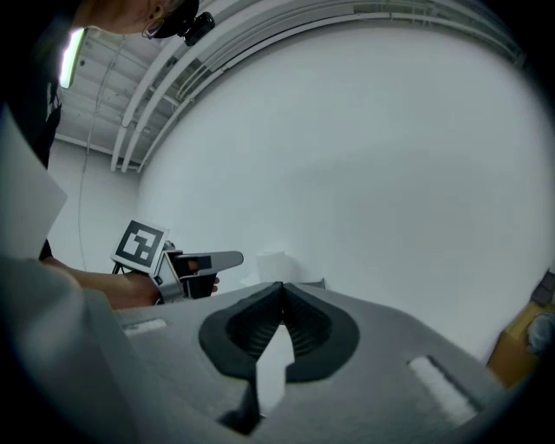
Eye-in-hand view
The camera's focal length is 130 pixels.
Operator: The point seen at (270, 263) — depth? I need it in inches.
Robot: 12.4
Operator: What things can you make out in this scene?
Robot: A person, a handheld device with a square marker, a white wall, ceiling pipes, a light and gripper parts.
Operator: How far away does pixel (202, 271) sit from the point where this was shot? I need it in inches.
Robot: 6.4
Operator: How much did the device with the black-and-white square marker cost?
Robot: Can't tell from the photo.
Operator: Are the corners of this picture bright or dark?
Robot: Dark, especially at the edges.
